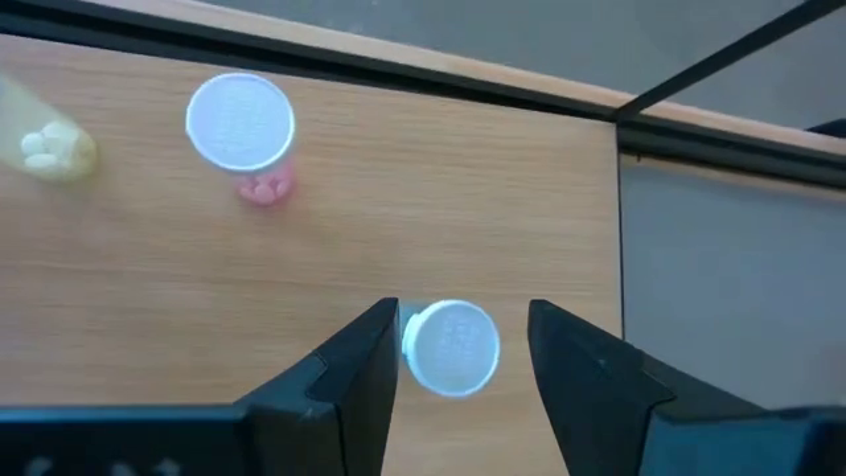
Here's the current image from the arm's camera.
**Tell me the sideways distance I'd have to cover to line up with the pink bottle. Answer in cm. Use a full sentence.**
The left-right offset of the pink bottle with respect to the end effector is 5.8 cm left.

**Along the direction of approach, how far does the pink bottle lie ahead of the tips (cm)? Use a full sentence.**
In the gripper's forward direction, the gap from the tips to the pink bottle measures 1.6 cm.

